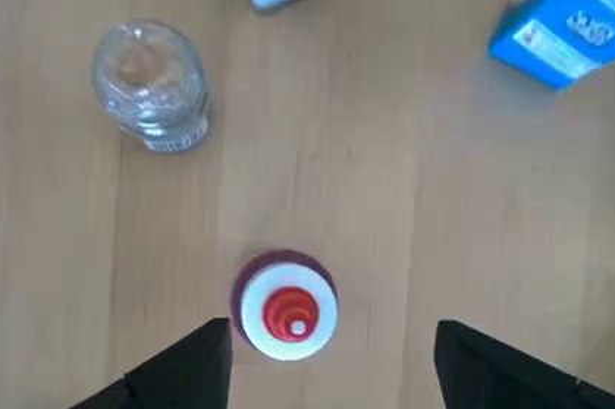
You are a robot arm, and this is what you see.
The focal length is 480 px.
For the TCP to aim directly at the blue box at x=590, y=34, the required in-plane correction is 105 millimetres to the right and 73 millimetres up.
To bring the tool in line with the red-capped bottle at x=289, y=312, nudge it left.
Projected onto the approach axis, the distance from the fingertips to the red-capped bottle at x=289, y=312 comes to 21 millimetres.
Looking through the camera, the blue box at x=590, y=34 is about 186 millimetres away.
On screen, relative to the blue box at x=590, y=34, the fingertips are lower.
